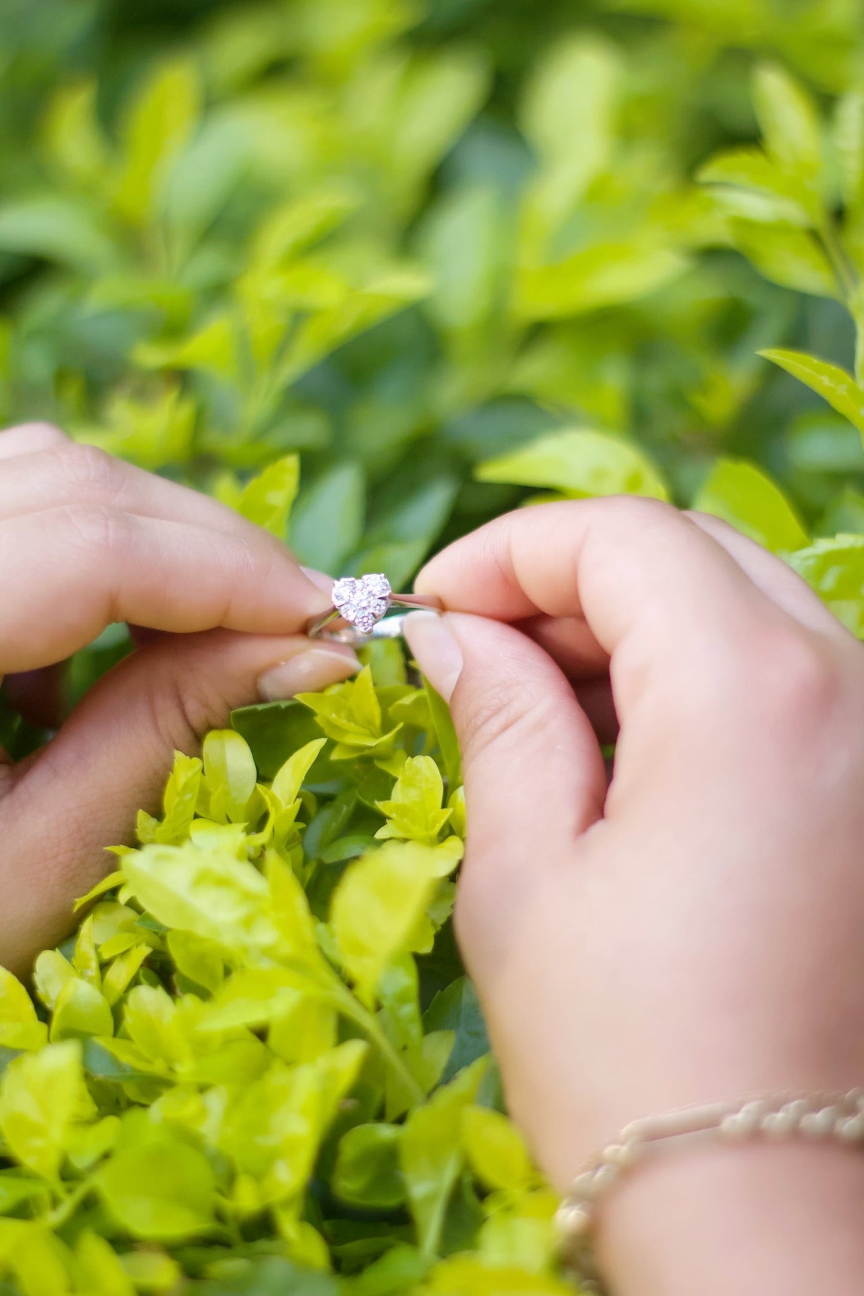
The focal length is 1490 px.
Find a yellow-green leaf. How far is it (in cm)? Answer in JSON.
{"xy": [578, 465], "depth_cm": 22.8}
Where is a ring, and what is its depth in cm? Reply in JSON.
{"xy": [366, 611], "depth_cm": 21.8}
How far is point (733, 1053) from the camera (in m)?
0.156
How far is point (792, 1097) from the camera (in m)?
0.154
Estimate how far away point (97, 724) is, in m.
0.211
